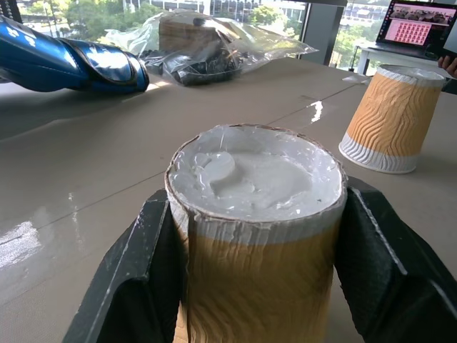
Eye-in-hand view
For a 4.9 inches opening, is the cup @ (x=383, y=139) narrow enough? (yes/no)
yes
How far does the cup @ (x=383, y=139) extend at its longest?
approximately 3.6 inches
